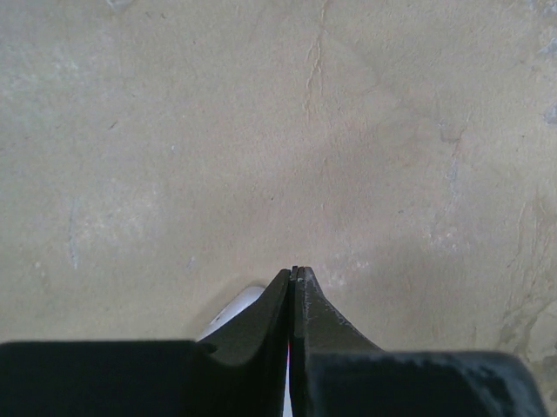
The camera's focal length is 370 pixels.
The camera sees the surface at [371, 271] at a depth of 208 mm.
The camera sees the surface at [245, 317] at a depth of 96 mm.
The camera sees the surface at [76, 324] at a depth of 201 mm.
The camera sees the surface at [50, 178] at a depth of 190 mm.
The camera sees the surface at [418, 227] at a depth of 206 mm.
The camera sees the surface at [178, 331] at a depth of 205 mm.
